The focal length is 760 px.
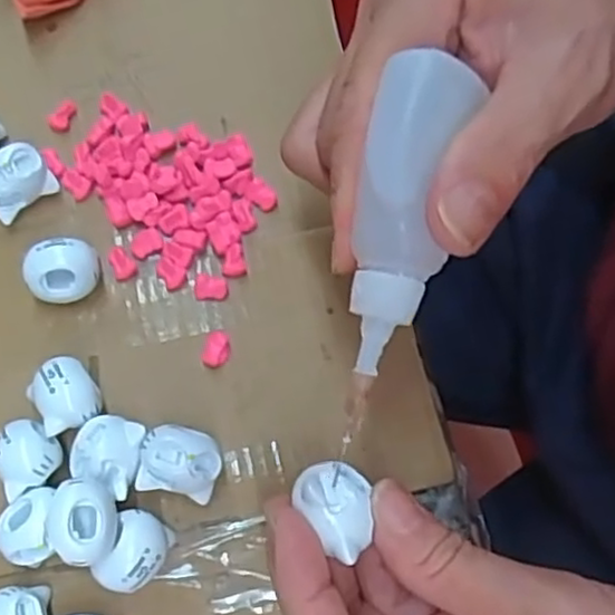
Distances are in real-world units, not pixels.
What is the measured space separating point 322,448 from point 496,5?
13.6 cm

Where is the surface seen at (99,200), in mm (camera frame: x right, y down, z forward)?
(-77, -39, 279)

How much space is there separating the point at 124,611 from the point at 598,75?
0.20 meters

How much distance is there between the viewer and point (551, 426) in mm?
409

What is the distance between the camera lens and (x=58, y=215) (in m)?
0.28

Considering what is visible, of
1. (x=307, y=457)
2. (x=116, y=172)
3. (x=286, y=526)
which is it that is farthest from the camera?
(x=116, y=172)

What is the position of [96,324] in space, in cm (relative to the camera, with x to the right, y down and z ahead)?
(-7.5, 0.6, 26.6)

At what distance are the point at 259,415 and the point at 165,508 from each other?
0.146 ft

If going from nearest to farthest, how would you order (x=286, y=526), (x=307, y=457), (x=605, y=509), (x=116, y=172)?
(x=286, y=526) → (x=307, y=457) → (x=116, y=172) → (x=605, y=509)

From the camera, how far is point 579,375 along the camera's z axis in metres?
0.41

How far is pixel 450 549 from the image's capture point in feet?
0.66

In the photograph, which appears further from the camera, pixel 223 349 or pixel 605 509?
pixel 605 509

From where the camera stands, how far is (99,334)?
10.43 inches

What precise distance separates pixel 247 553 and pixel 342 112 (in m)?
0.14

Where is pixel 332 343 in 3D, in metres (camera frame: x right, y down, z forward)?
(0.008, 0.013, 0.270)

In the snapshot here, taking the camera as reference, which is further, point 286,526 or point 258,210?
point 258,210

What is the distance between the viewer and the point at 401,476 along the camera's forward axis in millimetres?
256

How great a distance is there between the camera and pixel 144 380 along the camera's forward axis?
260mm

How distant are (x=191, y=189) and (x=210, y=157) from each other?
0.046 feet

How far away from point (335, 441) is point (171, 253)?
0.291 ft

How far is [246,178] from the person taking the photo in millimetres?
283

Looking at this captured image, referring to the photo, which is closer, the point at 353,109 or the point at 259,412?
the point at 353,109

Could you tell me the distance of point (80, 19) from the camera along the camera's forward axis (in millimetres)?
307
